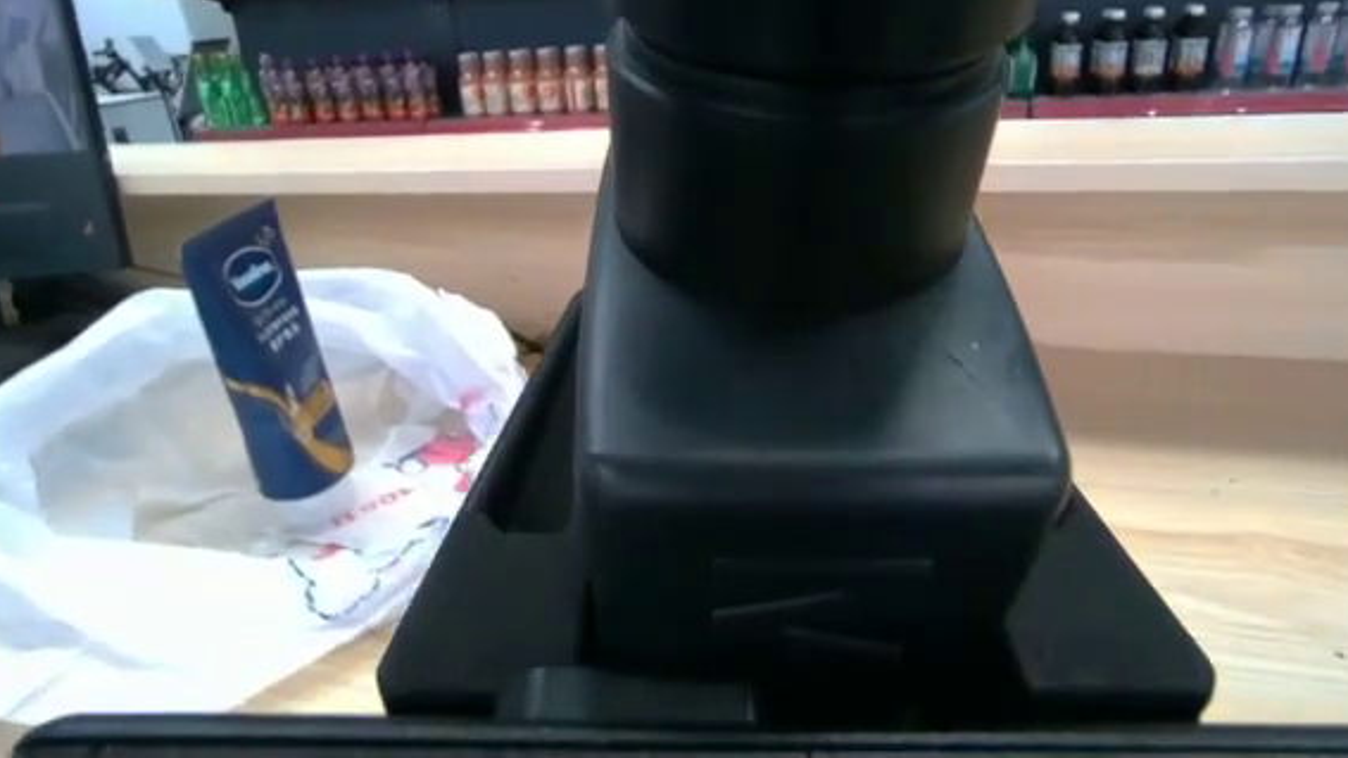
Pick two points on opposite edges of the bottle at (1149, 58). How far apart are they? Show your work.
Real size ≈ 18.1 cm
Edge pixels: (1149, 5), (1149, 91)
Apparent size = 91 - 5 = 86 px
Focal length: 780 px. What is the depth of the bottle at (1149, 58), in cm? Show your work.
Distance from the camera = focal length × real size / apparent size = 780 × 18.1 / 86 = 164.2 cm
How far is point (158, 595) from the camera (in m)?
0.389
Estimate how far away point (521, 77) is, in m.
2.038
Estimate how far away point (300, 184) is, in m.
0.623
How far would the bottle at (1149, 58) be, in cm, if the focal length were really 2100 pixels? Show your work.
Distance from the camera = focal length × real size / apparent size = 2100 × 18.1 / 86 = 442.0 cm
